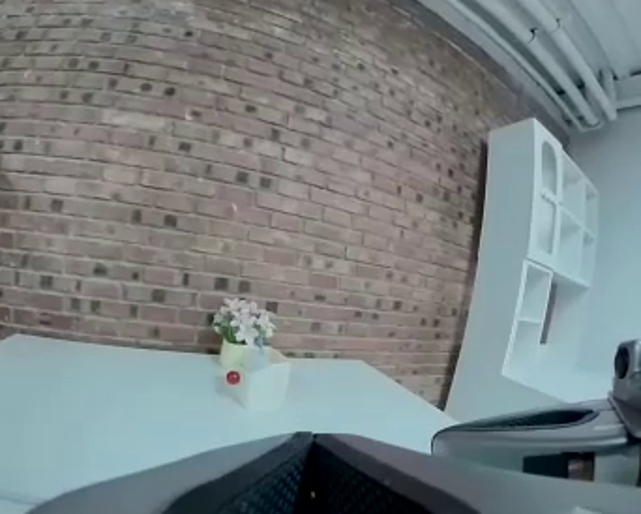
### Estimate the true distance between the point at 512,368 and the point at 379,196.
That's roughly 97.7 cm.

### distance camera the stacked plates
I can't see the stacked plates here.

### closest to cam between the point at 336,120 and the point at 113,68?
the point at 113,68

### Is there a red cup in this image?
nope

